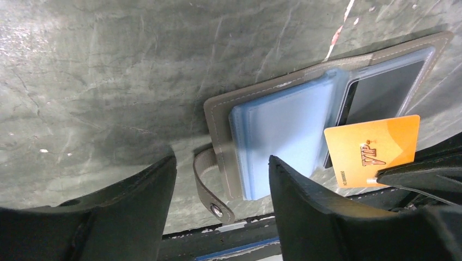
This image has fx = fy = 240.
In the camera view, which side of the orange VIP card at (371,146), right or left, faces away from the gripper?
right

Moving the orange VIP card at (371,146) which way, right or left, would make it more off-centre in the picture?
right

